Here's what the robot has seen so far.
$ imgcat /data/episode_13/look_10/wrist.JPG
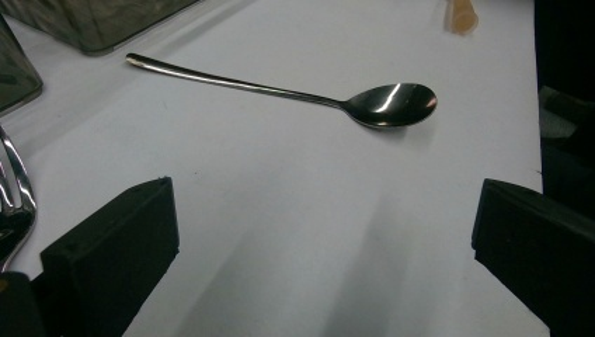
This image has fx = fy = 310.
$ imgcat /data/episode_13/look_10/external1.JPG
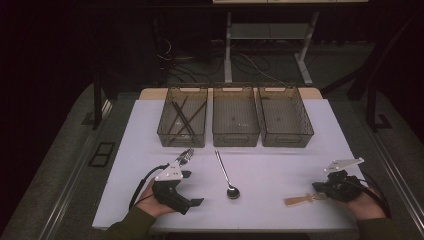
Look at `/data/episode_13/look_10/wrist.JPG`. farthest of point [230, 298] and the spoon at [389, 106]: The spoon at [389, 106]
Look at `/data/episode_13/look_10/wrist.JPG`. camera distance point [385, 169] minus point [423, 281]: 0.03 m
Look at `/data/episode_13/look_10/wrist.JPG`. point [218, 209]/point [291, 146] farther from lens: Point [291, 146]
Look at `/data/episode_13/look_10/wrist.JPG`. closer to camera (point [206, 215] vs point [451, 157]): Point [206, 215]
